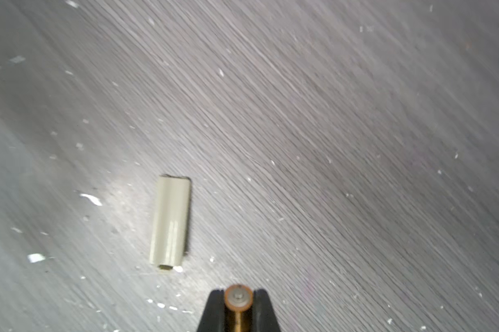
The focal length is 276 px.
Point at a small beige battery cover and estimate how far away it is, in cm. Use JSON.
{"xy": [170, 223], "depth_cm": 19.1}
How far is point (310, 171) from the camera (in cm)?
18.7
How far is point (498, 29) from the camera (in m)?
0.177
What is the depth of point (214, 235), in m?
0.193
